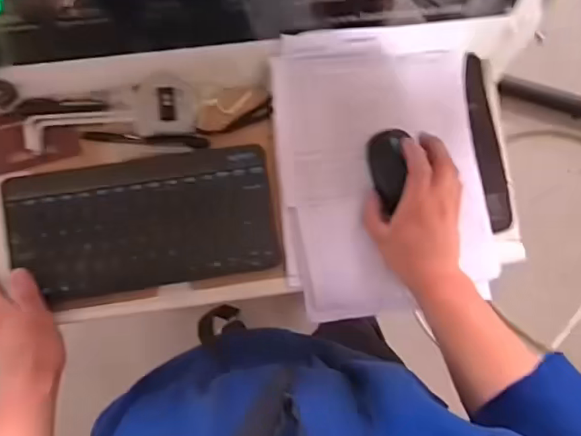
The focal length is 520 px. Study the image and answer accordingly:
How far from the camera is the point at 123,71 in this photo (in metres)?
0.58

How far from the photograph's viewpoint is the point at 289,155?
0.58 m

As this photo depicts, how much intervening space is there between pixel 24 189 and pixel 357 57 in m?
0.39

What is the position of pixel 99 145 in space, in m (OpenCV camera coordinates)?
(-0.211, -0.080, 0.580)

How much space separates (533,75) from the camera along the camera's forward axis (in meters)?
1.62

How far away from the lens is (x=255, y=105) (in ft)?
1.97

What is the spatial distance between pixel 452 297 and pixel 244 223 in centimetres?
22.5

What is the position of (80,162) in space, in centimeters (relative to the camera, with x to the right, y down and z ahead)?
(-23.3, -6.1, 57.9)

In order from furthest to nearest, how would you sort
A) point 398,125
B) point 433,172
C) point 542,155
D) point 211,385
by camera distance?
point 542,155 → point 398,125 → point 433,172 → point 211,385

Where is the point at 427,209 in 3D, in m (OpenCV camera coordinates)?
(0.138, -0.008, 0.534)

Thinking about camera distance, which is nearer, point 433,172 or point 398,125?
point 433,172

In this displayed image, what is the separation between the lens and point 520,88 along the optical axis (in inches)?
62.98

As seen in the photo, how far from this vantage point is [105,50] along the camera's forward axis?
0.59 meters

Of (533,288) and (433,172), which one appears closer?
(433,172)

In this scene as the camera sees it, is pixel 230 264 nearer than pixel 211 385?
No

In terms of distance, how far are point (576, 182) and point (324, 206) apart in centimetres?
126.2

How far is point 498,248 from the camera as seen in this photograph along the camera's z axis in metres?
0.61

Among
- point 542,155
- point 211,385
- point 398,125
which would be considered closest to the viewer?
point 211,385

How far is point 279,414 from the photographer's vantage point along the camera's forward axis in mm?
388

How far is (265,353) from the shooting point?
24.21 inches

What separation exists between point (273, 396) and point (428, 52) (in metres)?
0.41

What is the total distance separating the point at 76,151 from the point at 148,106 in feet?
0.34

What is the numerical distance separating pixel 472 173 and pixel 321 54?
8.61 inches
